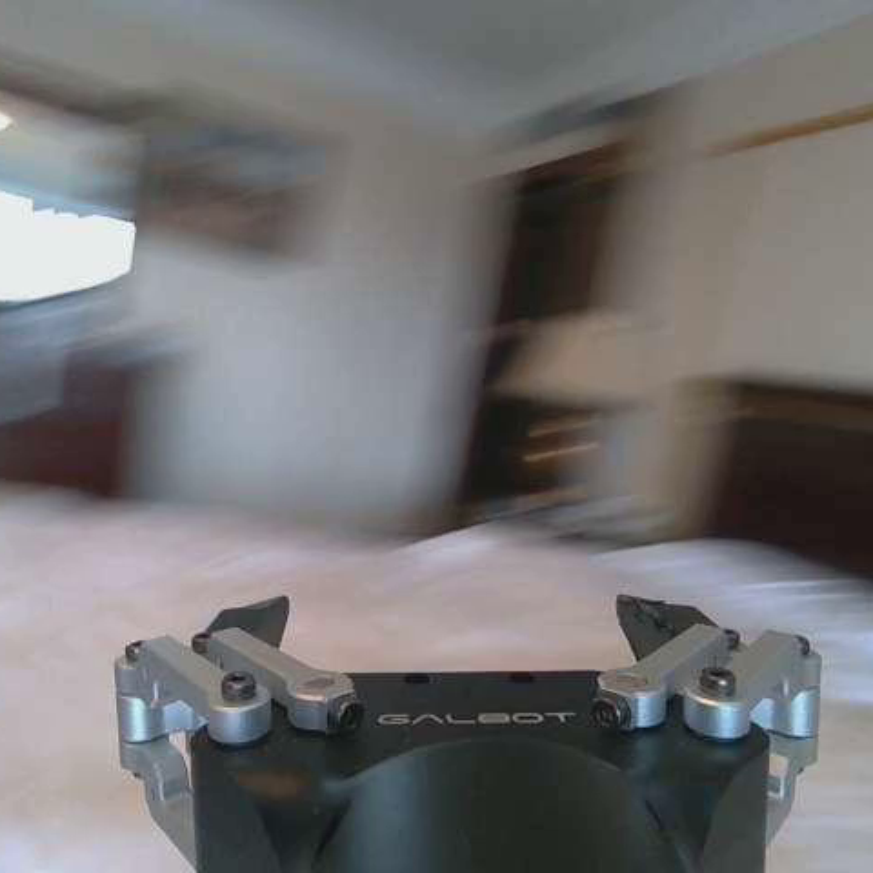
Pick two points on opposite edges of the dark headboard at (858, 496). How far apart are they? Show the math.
True size: about 46.7 cm
Opposite edges: (850, 570), (869, 395)
Apparent size = sqrt((869 - 850)^2 + (570 - 395)^2) = 176 px
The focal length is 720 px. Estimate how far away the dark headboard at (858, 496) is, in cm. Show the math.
Depth = focal length * true size / apparent size = 720 * 46.7 / 176 = 191.0 cm
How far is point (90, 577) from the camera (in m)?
1.079
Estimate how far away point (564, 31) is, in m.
3.028
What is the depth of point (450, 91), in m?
3.634
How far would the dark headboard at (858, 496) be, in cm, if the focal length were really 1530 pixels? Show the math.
Depth = focal length * true size / apparent size = 1530 * 46.7 / 176 = 406.0 cm
